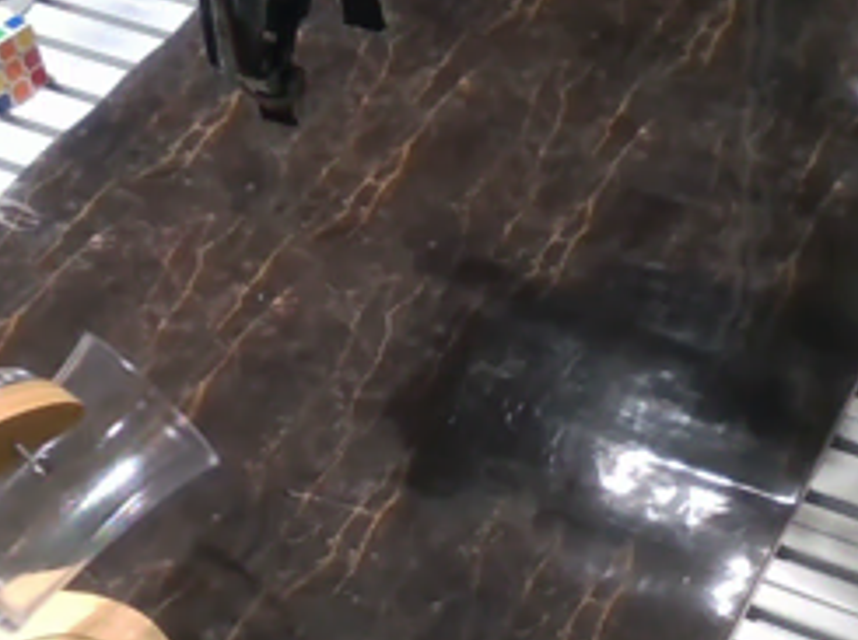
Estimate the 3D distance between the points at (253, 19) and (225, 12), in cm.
1.3
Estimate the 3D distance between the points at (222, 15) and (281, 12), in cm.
3.4
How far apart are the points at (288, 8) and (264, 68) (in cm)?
3.1
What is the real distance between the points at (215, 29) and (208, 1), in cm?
1.7
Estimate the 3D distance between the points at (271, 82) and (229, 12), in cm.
5.3
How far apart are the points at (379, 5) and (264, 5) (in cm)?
9.6
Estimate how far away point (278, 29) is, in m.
0.76
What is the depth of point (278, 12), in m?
0.76
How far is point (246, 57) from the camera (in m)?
0.74
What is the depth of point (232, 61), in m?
0.75
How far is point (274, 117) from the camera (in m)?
0.79
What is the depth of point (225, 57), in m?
0.75
